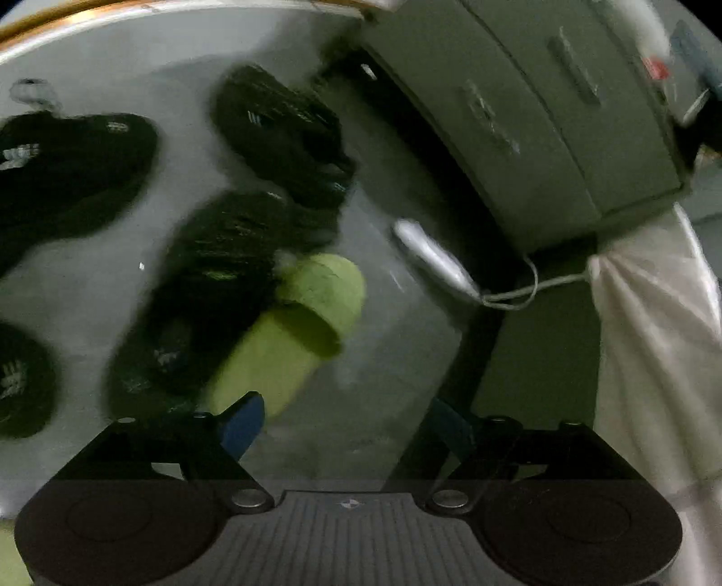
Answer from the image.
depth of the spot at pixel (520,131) 39.9 centimeters
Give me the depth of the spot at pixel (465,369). 59.5 centimeters
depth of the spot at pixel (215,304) 26.3 centimeters
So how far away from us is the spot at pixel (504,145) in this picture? 42.7 centimeters
